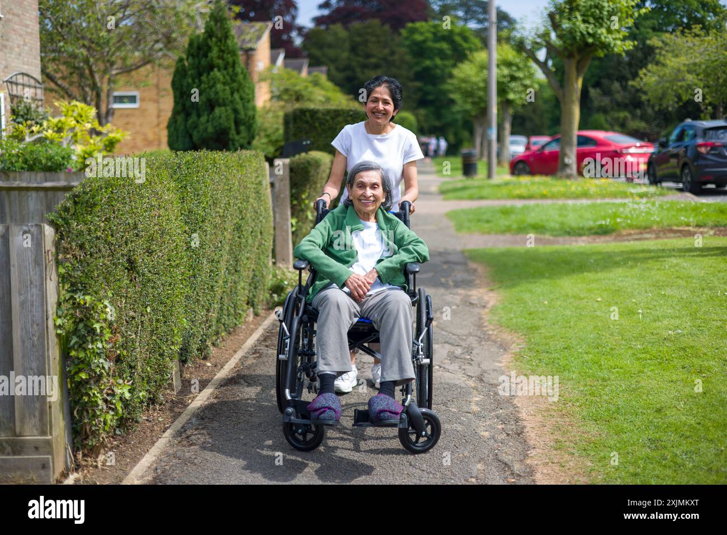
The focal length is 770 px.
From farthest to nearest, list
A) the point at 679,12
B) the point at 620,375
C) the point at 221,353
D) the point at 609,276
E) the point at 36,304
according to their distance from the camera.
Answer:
the point at 679,12 > the point at 609,276 > the point at 221,353 > the point at 620,375 > the point at 36,304

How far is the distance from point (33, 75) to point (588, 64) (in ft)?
49.4

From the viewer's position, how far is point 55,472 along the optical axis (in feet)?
12.4

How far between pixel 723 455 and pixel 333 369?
2085mm

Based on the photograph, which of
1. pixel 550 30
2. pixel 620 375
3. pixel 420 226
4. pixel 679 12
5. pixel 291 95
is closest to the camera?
pixel 620 375

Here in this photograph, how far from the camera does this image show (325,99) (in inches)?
1222

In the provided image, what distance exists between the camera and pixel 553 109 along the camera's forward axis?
66312 mm

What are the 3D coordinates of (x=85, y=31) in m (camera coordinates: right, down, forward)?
(-7.25, -6.15, 20.11)

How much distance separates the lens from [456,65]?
70.8 meters

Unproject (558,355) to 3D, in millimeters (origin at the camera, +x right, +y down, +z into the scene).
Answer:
(1540, 696, 6082)

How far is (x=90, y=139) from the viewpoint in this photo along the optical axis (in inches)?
451

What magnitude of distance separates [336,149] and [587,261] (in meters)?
5.11

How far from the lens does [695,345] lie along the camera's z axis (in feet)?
18.6

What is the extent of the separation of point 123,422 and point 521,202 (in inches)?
595

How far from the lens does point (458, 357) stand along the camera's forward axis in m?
6.42

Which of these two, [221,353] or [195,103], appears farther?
[195,103]

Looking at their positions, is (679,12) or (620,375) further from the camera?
(679,12)

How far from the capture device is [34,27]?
15016 millimetres

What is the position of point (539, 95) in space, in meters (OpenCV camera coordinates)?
(14.27, -13.93, 62.66)

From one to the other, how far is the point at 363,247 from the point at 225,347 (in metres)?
2.34

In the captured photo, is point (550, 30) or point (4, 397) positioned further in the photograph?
point (550, 30)
